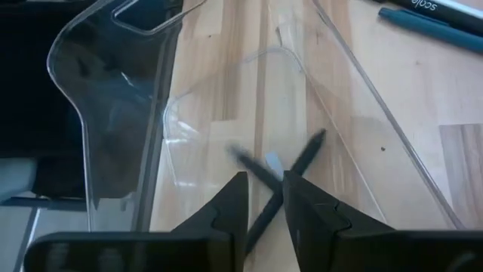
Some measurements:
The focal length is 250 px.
- The black pen @ (463,17) — how much sideways and how much up or down to line up? In centimeters, please. Answer in a sentence.
- In its own frame, the gripper should go toward the black pen @ (463,17) by 14.9 centimetres to the right and 7.4 centimetres up.
- The black pen @ (463,17): still ahead of the fingertips after they advance 6.3 centimetres in the direction they face? Write 1 for yes and 0 for no.
- 1
